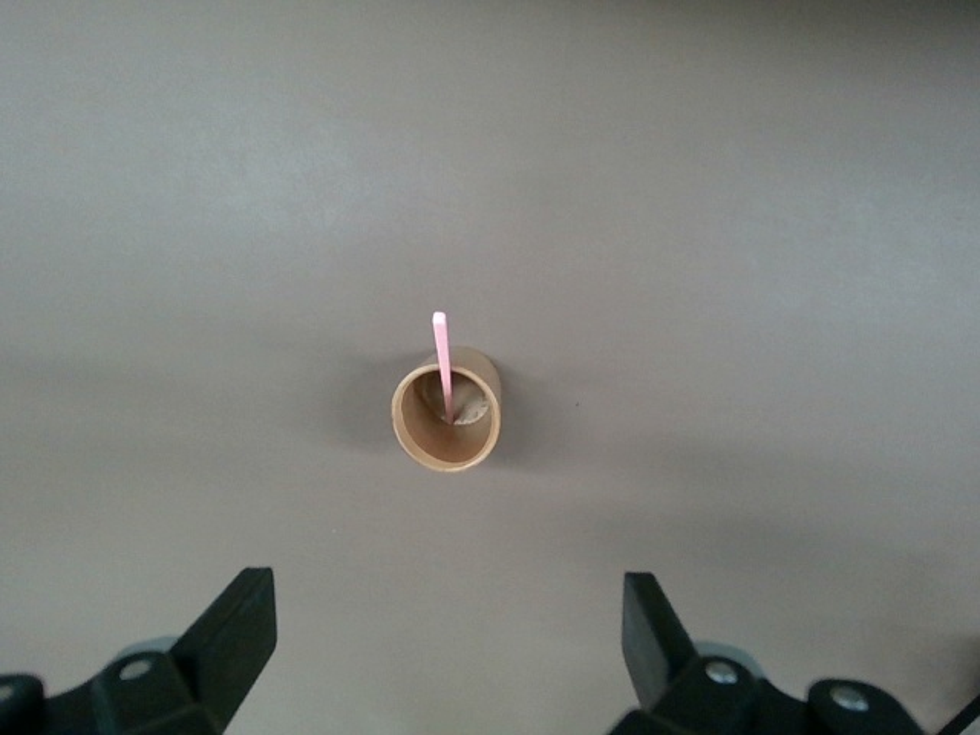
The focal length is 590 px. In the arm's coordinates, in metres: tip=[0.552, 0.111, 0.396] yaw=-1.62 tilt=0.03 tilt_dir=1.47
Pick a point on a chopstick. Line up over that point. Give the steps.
Chopstick: at (443, 363)
Going straight down, the gripper lands at: (487, 407)
Offset right in the picture ~ -0.029 m
Offset up in the picture ~ 0.036 m
Picture right, in the arm's axes = (cos(yaw), sin(yaw)) = (cos(-1.62), sin(-1.62)) = (-0.049, -0.999)
Picture up, in the arm's axes = (-sin(yaw), cos(yaw)) = (0.999, -0.049)
Move = offset right * picture right + offset up * picture up = -0.029 * (-0.049, -0.999) + 0.036 * (0.999, -0.049) = (0.037, 0.027) m
New position = tip + move = (0.552, 0.111) + (0.037, 0.027) = (0.589, 0.138) m
Length of the move = sqrt(0.037**2 + 0.027**2) = 0.046 m
Lined up to begin with (within 0.02 m)? 0.046 >= 0.02, so no
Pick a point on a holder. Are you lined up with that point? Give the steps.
Holder: at (446, 411)
Going straight down, the gripper lands at: (487, 407)
Offset right in the picture ~ -0.038 m
Offset up in the picture ~ -0.017 m
Picture right, in the arm's axes = (cos(yaw), sin(yaw)) = (cos(-1.62), sin(-1.62)) = (-0.049, -0.999)
Picture up, in the arm's axes = (-sin(yaw), cos(yaw)) = (0.999, -0.049)
Move = offset right * picture right + offset up * picture up = -0.038 * (-0.049, -0.999) + (-0.017) * (0.999, -0.049) = (-0.015, 0.039) m
New position = tip + move = (0.552, 0.111) + (-0.015, 0.039) = (0.537, 0.150) m
Length of the move = sqrt((-0.015)**2 + 0.039**2) = 0.042 m
Lined up (within 0.02 m)? 0.042 >= 0.02, so no
